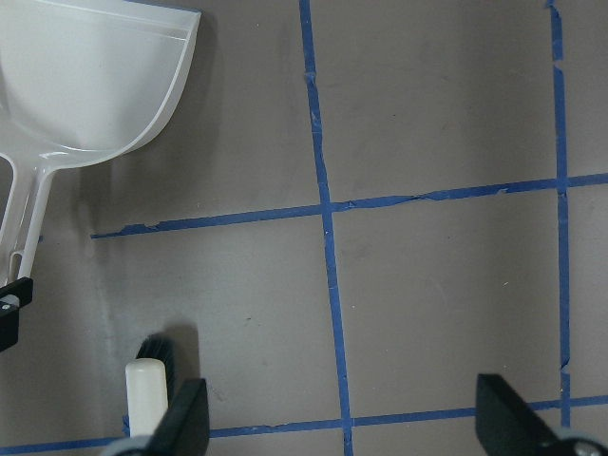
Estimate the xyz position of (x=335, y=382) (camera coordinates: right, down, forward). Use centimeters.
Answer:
(3.3, 16.8, 48.2)

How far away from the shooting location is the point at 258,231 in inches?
18.15

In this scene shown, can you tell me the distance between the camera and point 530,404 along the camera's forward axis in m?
0.48

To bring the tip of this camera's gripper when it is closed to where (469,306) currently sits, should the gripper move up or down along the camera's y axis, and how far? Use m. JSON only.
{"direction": "down", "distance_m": 0.025}

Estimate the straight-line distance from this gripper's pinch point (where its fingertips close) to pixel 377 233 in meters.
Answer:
0.31

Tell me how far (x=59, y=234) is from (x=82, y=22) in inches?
8.54

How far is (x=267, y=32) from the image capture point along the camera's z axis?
1.415ft

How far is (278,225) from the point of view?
0.46 metres

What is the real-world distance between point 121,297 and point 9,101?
23.1 centimetres

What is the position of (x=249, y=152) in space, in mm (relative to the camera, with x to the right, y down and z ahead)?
(-58, -77, 449)

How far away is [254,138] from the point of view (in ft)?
1.47

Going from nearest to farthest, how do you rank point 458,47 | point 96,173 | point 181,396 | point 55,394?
point 181,396 → point 458,47 → point 96,173 → point 55,394

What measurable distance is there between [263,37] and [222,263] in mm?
232

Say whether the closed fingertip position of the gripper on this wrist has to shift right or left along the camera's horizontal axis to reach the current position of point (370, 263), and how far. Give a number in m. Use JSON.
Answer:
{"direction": "right", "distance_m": 0.055}

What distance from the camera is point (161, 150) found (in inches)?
17.83

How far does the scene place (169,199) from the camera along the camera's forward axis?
1.509ft

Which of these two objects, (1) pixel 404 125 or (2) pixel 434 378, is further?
(2) pixel 434 378

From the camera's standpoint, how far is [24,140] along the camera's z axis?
0.44 meters

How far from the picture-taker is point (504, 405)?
125mm

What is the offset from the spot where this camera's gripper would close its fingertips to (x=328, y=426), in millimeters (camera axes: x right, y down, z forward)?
(13, 162, 331)

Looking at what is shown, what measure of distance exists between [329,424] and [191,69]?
0.40 m

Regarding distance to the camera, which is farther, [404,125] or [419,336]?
[419,336]

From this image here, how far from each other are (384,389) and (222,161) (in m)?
0.30

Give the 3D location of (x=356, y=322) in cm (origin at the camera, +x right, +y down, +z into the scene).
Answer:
(5.4, 10.1, 47.1)

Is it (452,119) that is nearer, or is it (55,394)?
(452,119)

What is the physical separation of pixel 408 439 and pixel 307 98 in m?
0.38

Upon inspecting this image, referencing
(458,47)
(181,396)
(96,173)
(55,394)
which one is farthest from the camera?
(55,394)
